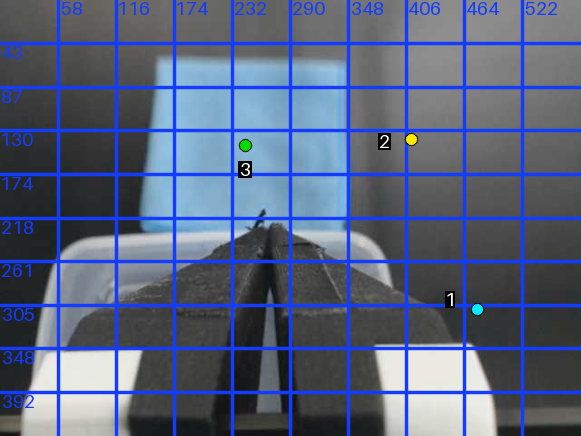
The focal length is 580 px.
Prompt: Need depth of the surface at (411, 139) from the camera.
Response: Roughly 18.0 inches.

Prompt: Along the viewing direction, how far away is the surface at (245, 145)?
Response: That's 17.5 inches.

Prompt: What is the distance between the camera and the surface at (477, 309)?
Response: I'd say 15.9 inches.

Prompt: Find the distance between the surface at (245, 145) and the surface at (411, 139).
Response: I get 5.2 inches.

